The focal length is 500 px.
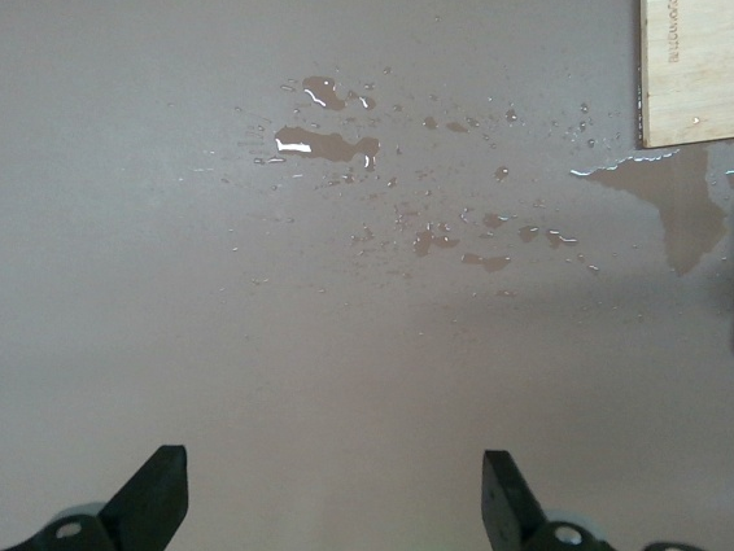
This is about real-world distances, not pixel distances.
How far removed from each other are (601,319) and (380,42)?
1.344 feet

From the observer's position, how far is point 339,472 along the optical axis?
2.117ft

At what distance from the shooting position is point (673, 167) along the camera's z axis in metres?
0.57

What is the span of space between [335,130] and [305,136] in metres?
0.03

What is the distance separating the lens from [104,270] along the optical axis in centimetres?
60.3

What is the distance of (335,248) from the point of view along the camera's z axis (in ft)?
1.94

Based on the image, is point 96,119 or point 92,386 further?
point 92,386

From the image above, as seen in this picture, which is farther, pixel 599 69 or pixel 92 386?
pixel 92 386

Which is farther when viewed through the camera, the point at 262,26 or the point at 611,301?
the point at 611,301

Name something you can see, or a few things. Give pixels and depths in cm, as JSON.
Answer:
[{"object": "table", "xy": [333, 477], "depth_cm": 64.7}]

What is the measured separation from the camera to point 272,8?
0.55 m

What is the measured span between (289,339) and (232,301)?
8.2 centimetres

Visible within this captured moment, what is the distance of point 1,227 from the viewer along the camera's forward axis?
59.5cm

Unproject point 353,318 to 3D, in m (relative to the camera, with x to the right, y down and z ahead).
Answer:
(-0.016, 0.052, 0.608)

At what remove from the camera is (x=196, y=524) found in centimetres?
66.3

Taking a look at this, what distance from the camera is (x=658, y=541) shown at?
2.140ft

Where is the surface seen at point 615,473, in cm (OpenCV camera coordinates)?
(32.0, 25.6, 63.7)

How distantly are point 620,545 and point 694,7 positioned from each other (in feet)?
2.14
